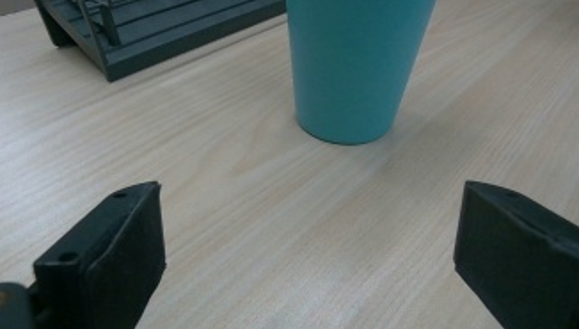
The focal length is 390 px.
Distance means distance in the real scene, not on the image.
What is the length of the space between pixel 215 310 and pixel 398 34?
0.143 metres

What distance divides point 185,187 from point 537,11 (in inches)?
15.69

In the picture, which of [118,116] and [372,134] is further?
[118,116]

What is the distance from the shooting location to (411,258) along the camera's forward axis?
0.164 metres

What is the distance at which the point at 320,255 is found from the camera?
6.50 inches

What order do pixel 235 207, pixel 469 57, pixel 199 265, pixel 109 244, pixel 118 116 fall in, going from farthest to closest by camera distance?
pixel 469 57 > pixel 118 116 > pixel 235 207 > pixel 199 265 > pixel 109 244

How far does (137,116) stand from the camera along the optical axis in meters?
0.246

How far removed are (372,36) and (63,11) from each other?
0.801 ft

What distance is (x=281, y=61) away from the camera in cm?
30.7

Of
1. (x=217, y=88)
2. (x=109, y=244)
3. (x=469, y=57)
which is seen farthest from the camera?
(x=469, y=57)

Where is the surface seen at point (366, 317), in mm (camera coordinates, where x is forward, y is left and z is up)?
(144, -29, -57)

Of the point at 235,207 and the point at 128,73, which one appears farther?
the point at 128,73

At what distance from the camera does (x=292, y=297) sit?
14.9 centimetres

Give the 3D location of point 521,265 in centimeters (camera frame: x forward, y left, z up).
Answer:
(7.6, -4.5, -2.0)

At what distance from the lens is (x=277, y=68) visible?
298mm

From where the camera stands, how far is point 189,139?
0.746ft

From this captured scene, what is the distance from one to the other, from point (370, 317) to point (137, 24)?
276 millimetres

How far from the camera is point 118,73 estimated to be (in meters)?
0.278

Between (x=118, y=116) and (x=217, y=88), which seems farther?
(x=217, y=88)

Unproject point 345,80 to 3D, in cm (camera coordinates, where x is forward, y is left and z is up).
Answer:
(19.3, -2.7, 4.1)

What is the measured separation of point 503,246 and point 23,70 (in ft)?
1.117

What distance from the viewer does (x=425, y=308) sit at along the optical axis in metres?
0.147

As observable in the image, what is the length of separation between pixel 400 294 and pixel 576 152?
15.0cm
